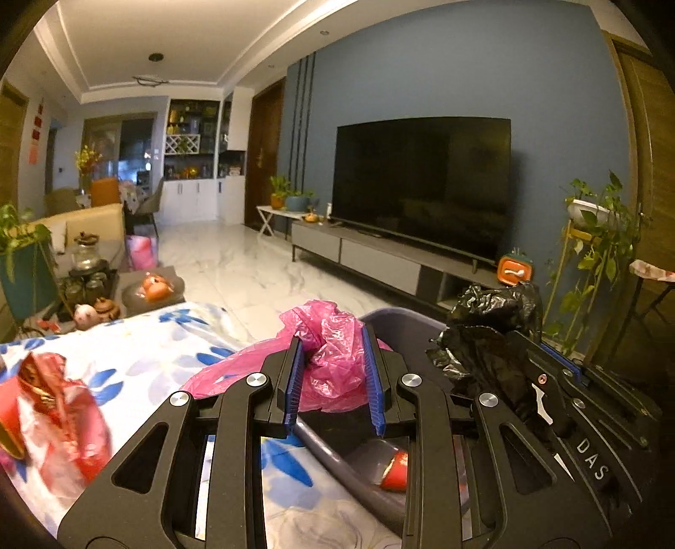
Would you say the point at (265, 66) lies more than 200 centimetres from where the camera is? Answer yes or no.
Yes.
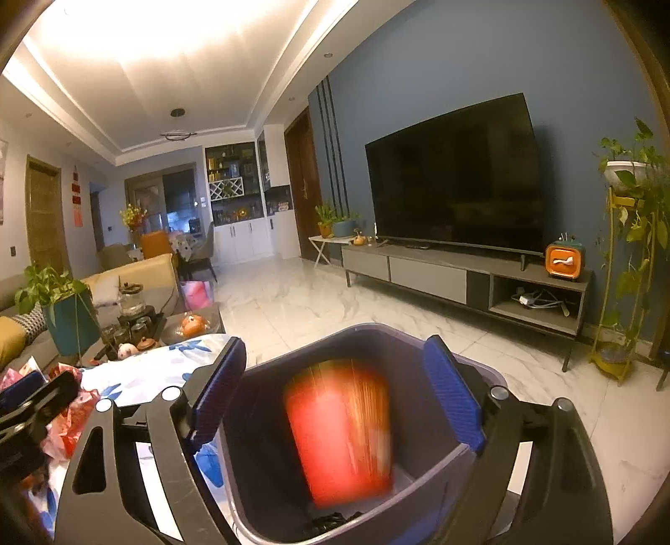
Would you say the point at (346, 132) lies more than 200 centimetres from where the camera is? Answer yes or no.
Yes.
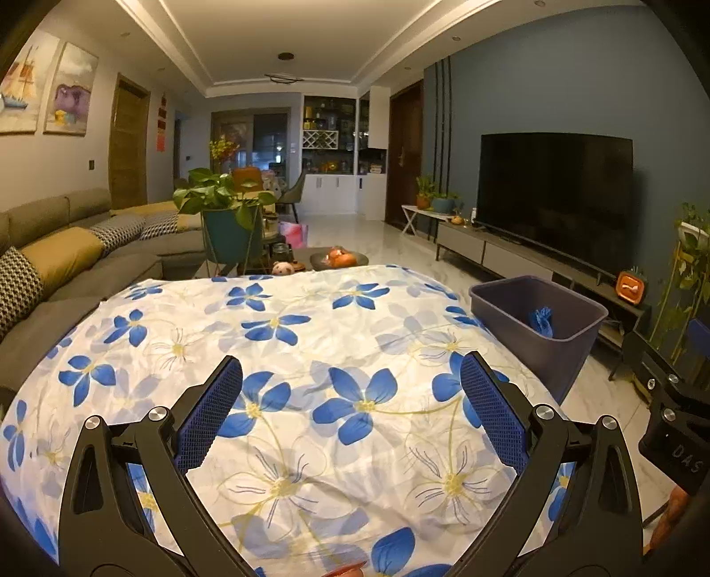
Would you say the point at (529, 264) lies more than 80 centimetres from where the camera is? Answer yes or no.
Yes.
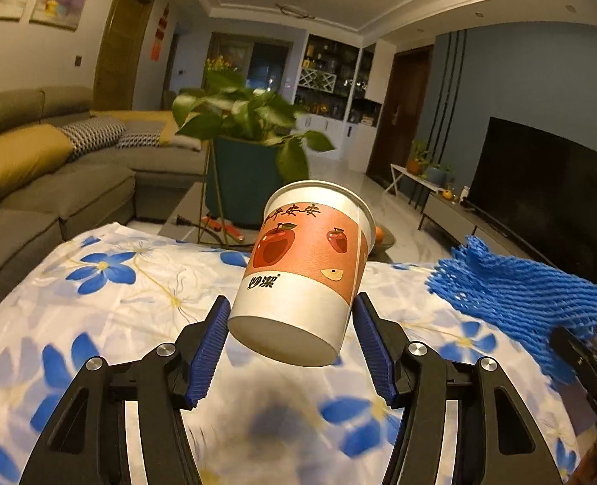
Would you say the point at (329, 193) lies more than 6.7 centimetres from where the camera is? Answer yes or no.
Yes.
